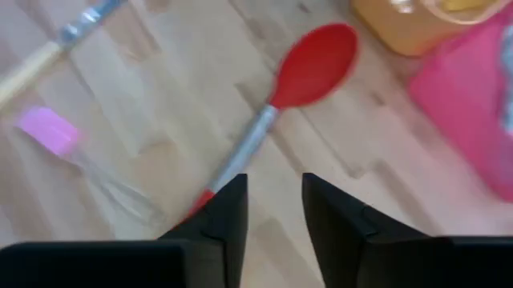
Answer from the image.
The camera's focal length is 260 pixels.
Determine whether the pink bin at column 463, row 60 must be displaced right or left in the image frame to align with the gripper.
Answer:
left
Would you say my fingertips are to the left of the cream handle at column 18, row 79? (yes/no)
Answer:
no
